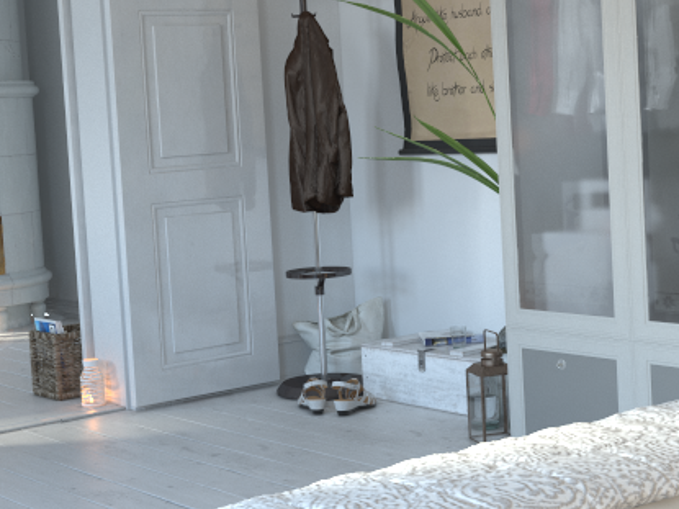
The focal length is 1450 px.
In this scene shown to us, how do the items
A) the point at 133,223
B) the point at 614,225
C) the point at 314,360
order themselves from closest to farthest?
the point at 614,225
the point at 133,223
the point at 314,360

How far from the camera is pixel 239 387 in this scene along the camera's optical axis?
5662 millimetres

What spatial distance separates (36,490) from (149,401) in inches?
44.7

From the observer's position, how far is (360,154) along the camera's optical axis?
236 inches

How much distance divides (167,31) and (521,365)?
1956mm

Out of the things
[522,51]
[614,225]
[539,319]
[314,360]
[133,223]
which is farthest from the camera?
[522,51]

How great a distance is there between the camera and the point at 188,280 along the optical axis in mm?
5492

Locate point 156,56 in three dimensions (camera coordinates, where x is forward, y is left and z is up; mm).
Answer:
(5364, 683, 737)

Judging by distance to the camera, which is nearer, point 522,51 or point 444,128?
point 444,128

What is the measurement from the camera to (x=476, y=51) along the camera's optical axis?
17.6ft

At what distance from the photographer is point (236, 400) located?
18.1ft

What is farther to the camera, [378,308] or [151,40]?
[378,308]

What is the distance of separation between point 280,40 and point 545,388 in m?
2.15

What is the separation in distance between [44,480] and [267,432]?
84 cm

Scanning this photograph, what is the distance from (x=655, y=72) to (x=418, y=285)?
53.5 inches

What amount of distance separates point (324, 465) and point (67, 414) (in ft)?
4.39

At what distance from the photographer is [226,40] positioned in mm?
5567

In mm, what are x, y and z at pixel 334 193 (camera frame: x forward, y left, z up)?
(5429, 20, 227)

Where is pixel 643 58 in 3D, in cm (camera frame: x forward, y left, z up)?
(640, -133, 86)

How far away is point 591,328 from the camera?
13.5 ft

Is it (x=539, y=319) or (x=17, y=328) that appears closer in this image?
(x=539, y=319)

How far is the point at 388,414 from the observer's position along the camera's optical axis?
5.11 metres

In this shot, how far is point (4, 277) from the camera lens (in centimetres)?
769
